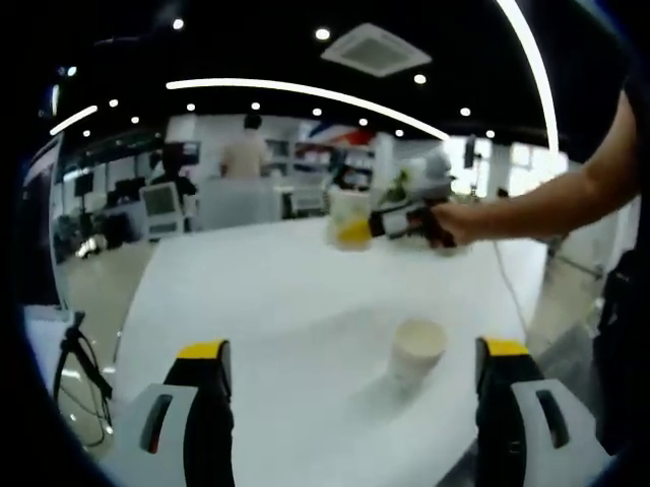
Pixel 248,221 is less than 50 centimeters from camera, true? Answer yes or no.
no
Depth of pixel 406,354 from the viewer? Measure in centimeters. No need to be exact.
Its depth is about 22 centimeters.
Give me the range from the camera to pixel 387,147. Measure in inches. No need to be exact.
Close to 238 inches.
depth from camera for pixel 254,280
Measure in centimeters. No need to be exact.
Somewhere near 55 centimeters.
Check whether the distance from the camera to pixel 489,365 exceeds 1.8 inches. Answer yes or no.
yes
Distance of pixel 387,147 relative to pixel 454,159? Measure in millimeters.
Just about 2099 millimeters.
